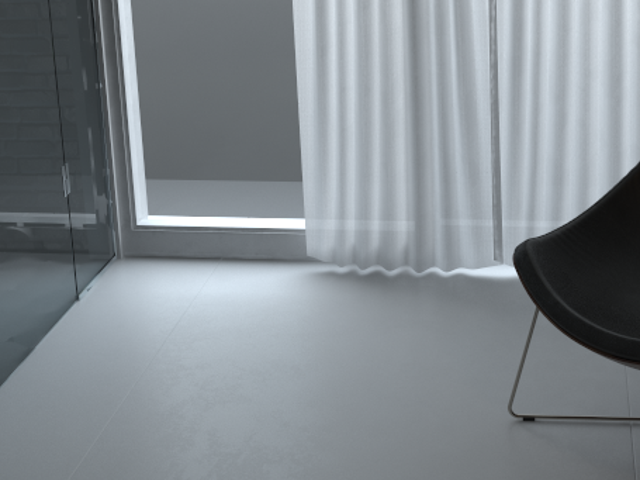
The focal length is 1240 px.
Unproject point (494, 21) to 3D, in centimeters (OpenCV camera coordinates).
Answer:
(52, -65, 366)

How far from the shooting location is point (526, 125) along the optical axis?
3.79 metres

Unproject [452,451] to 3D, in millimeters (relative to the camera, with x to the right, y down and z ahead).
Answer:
(315, 492, 3040)

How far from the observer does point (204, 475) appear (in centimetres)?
301

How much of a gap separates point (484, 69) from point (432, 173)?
15.2 inches

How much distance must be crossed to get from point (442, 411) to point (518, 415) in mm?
192

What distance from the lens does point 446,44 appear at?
12.2 feet

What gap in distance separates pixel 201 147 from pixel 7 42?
0.92 meters

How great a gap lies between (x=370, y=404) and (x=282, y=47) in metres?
1.26

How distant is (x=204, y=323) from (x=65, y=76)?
849 millimetres

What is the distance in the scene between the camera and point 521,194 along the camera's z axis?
3863 mm

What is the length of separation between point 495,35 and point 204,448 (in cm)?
147

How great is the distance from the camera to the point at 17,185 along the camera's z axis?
3484mm

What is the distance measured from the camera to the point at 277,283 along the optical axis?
4000 millimetres

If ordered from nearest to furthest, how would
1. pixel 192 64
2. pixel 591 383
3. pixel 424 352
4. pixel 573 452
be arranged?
pixel 573 452 → pixel 591 383 → pixel 424 352 → pixel 192 64

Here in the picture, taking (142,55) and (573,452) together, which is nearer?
(573,452)

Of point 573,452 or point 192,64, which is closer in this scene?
point 573,452

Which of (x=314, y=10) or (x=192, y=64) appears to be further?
(x=192, y=64)

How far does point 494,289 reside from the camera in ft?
12.7

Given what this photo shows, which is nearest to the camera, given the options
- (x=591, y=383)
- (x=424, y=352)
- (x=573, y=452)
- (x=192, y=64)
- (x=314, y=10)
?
(x=573, y=452)

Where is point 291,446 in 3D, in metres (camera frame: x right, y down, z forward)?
(-0.07, 0.49, 3.10)

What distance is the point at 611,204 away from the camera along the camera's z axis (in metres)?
3.19

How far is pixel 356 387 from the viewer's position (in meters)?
3.35
